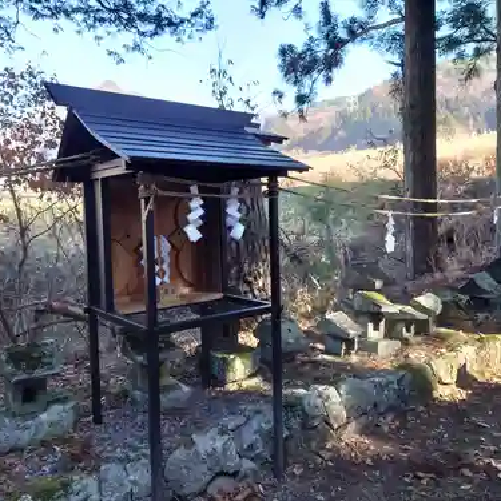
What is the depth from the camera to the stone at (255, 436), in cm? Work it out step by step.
Edges: (263, 403), (263, 462)
True size parallel to the image plane ≈ 30.9 cm
Size in the image = 462 − 403 = 59 px
Focal length ≈ 500 px
Depth = focal length × true size / size in the image = 500 × 30.9 / 59 = 261.9 cm
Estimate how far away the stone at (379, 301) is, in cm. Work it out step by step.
Edges: (353, 302), (398, 306)
True size parallel to the image plane ≈ 35.9 cm
Size in the image = √((398 − 353)² + (306 − 302)²) = 45 px
Depth = focal length × true size / size in the image = 500 × 35.9 / 45 = 398.9 cm
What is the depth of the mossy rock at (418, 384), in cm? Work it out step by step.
Edges: (405, 361), (429, 401)
True size parallel to the image plane ≈ 32.8 cm
Size in the image = √((429 − 405)² + (401 − 361)²) = 47 px
Depth = focal length × true size / size in the image = 500 × 32.8 / 47 = 348.9 cm
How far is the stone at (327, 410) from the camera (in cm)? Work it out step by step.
Edges: (303, 407), (345, 407)
True size parallel to the image plane ≈ 25.3 cm
Size in the image = 345 − 303 = 42 px
Depth = focal length × true size / size in the image = 500 × 25.3 / 42 = 301.2 cm
